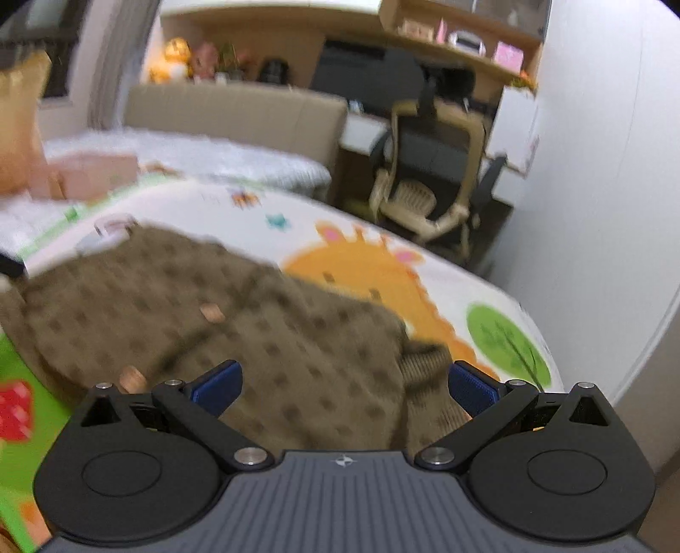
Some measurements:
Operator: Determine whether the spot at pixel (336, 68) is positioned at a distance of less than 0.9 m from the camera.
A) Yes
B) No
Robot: B) No
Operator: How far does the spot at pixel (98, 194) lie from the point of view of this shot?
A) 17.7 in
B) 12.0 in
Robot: A) 17.7 in
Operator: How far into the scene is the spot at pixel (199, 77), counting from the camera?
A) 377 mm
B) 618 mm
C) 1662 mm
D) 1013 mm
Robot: C) 1662 mm
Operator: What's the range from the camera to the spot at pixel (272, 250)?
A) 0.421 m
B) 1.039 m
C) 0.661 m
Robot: A) 0.421 m
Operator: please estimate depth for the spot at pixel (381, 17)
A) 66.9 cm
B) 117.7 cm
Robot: B) 117.7 cm
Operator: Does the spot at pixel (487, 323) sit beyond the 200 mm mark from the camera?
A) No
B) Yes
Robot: B) Yes
